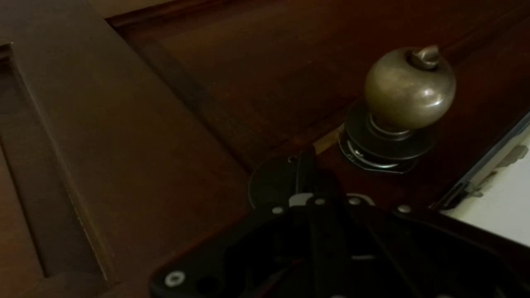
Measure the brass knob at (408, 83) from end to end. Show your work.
Actual span ≈ 5.0 cm
Opposite edges: (397, 50), (423, 127)
Span in the image = √((423 − 397)² + (127 − 50)²) = 81 px
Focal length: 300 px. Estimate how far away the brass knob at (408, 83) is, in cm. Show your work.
Distance = focal length × actual span / span in the image = 300 × 5.0 / 81 = 18.5 cm
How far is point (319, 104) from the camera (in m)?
0.291
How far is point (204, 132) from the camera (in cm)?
23.9
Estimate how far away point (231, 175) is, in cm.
21.3
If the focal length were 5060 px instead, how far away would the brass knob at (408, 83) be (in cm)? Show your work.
Distance = focal length × actual span / span in the image = 5060 × 5.0 / 81 = 312.3 cm
